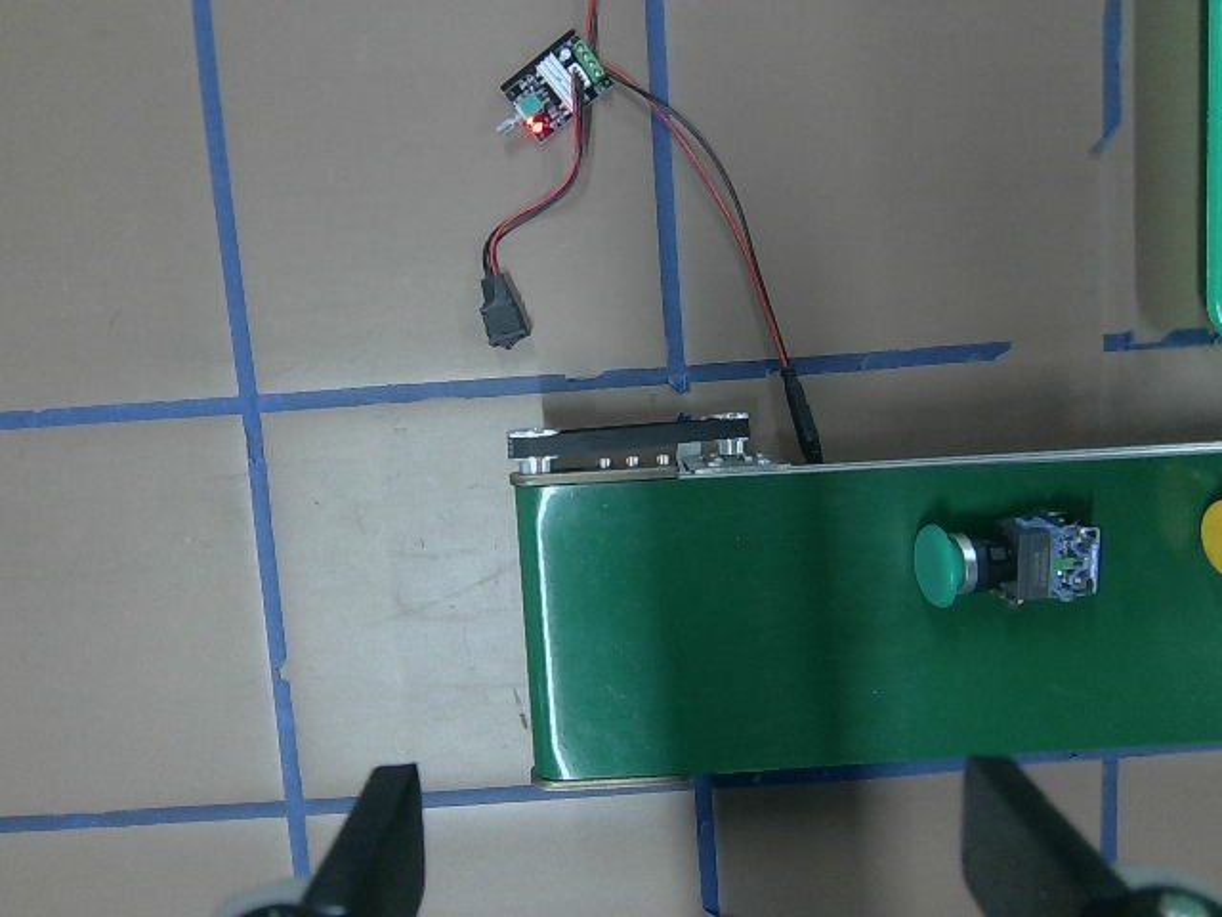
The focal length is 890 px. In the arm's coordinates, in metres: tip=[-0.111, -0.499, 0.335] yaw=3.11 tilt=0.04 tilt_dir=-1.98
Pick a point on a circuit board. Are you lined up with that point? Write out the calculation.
Circuit board: at (537, 90)
Going straight down, the gripper lands at: (638, 538)
Offset right in the picture: about -0.047 m
Offset up in the picture: about 0.231 m
Picture right, in the arm's axes = (cos(yaw), sin(yaw)) = (cos(3.11), sin(3.11)) = (-1.000, 0.032)
Picture up, in the arm's axes = (-sin(yaw), cos(yaw)) = (-0.032, -1.000)
Move = offset right * picture right + offset up * picture up = -0.047 * (-1.000, 0.032) + 0.231 * (-0.032, -1.000) = (0.040, -0.233) m
Target = tip + move = (-0.111, -0.499) + (0.040, -0.233) = (-0.071, -0.732) m
Length of the move = sqrt(0.040^2 + (-0.233)^2) = 0.236 m
Lined up (within 0.02 m)? 0.236 >= 0.02, so no
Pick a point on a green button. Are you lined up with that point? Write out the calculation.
Green button: at (940, 564)
Going straight down, the gripper lands at: (638, 538)
Offset right in the picture: about 0.140 m
Offset up in the picture: about -0.014 m
Picture right, in the arm's axes = (cos(yaw), sin(yaw)) = (cos(3.11), sin(3.11)) = (-1.000, 0.032)
Picture up, in the arm's axes = (-sin(yaw), cos(yaw)) = (-0.032, -1.000)
Move = offset right * picture right + offset up * picture up = 0.140 * (-1.000, 0.032) + (-0.014) * (-0.032, -1.000) = (-0.140, 0.018) m
Target = tip + move = (-0.111, -0.499) + (-0.140, 0.018) = (-0.251, -0.481) m
Length of the move = sqrt((-0.140)^2 + 0.018^2) = 0.141 m
Lined up (within 0.02 m)? 0.141 >= 0.02, so no
